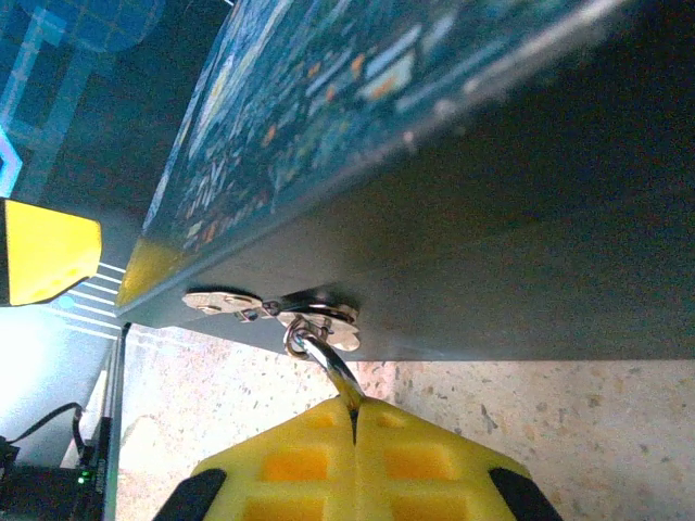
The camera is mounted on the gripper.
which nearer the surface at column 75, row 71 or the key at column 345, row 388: The key at column 345, row 388.
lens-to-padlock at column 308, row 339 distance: 9 centimeters.
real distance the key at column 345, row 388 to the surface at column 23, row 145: 67 centimeters.
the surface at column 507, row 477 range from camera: 6 centimeters.
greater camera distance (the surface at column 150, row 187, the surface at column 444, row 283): The surface at column 150, row 187.
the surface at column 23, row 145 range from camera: 56 centimeters.
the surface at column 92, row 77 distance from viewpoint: 58 centimeters.
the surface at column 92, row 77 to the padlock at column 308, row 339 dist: 65 centimeters.
